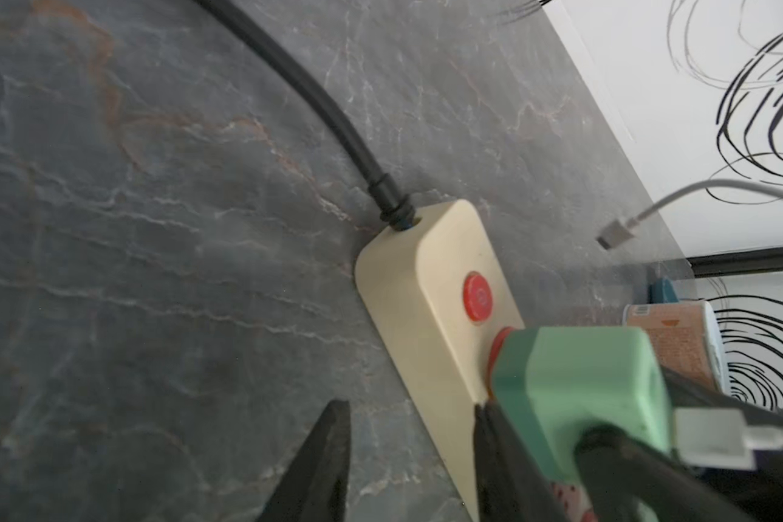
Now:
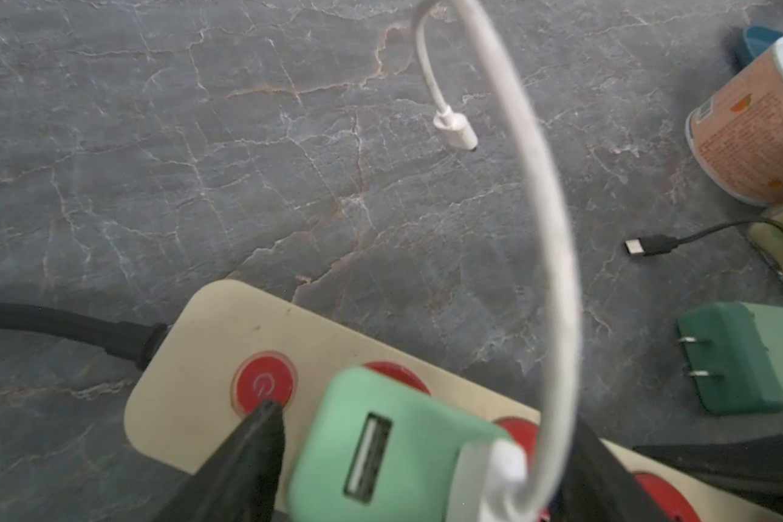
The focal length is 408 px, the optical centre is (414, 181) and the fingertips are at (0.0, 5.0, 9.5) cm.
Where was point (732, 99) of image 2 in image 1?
[664, 315]
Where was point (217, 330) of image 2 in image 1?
[466, 236]
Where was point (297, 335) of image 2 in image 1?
[495, 277]
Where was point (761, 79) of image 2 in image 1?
[689, 316]
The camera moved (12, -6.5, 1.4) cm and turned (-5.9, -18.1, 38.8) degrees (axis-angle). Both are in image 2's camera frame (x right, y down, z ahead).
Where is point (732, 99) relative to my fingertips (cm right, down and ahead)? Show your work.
Same point in image 1: (664, 315)
Lens distortion: small
Without the rotation = (664, 315) rotated by (5.9, 18.1, -38.8) degrees = (910, 13)
Parallax in x = 910 - 732 = 178 px
Pixels from centre = 910 - 414 = 496 px
Depth = (focal length · move right - pixels from centre · move ahead) / parallax = (408 · 12 - 496 · 1.4) / 178 = (4896 - 694.4) / 178 = 4201.6 / 178 = 23.6 cm
Right of the camera ≈ 18.4 cm
Down from the camera ≈ -4.5 cm
Offset = (right, down, depth) - fingertips = (18.4, -4.5, 23.6) - (0.0, 5.0, 9.5) = (18.4, -9.5, 14.1) cm
Is that point where the fingertips would close? no
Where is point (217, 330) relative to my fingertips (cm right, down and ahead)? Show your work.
Same point in image 1: (466, 236)
Lens distortion: small
Without the rotation = (466, 236) rotated by (5.9, 18.1, -38.8) degrees = (609, 106)
Parallax in x = 609 - 217 = 392 px
Pixels from centre = 609 - 414 = 195 px
Depth = (focal length · move right - pixels from centre · move ahead) / parallax = (408 · 12 - 195 · 1.4) / 392 = (4896 - 273) / 392 = 4623 / 392 = 11.8 cm
Right of the camera ≈ -5.7 cm
Down from the camera ≈ 4.0 cm
Offset = (right, down, depth) - fingertips = (-5.7, 4.0, 11.8) - (0.0, 5.0, 9.5) = (-5.7, -1.0, 2.3) cm
Is that point where the fingertips would close? no
